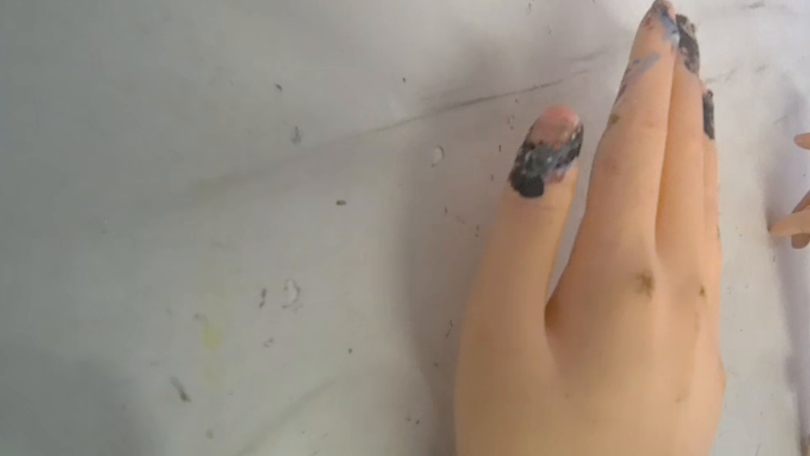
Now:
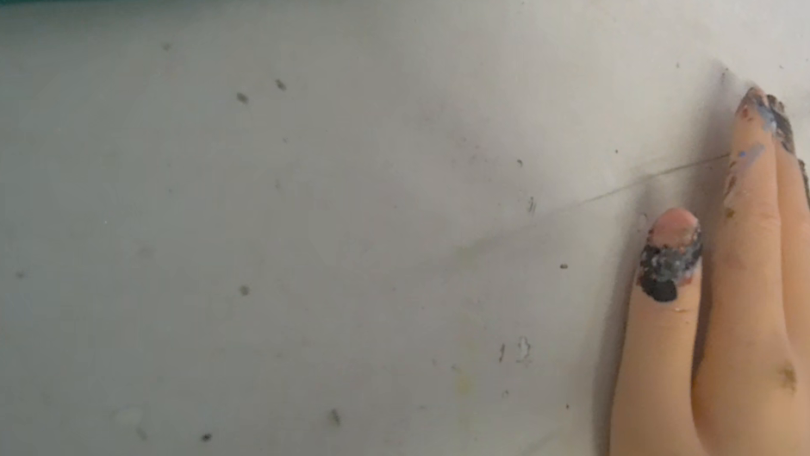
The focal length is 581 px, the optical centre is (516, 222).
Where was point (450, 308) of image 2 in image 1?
[188, 250]
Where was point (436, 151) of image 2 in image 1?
[159, 69]
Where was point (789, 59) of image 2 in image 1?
out of view
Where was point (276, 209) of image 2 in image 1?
out of view
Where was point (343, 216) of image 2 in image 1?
[22, 144]
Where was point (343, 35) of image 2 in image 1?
out of view
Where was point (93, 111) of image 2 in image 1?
out of view
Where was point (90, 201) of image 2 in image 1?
out of view
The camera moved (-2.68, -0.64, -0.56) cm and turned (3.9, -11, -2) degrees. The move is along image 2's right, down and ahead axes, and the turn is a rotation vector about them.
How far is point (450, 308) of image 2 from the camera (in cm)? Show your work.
Same point in image 1: (188, 250)
Lens distortion: small
Without the rotation = (188, 250) rotated by (-3.9, 11, 2) degrees = (320, 277)
Shift in x = 320 - 450 = -130 px
Pixels from centre = 320 - 516 = -196 px
Depth = (focal length * move right - pixels from centre * move ahead) / shift = (581 * (-2.68) - (-196) * (-0.56)) / (-130) = (-1557.08 - 109.76) / (-130) = -1666.84 / (-130) = 12.8 cm
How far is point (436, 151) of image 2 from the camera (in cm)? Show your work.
Same point in image 1: (159, 69)
Lens distortion: small, but non-square pixels can throw off triangulation
Depth by eye: about 12.9 cm
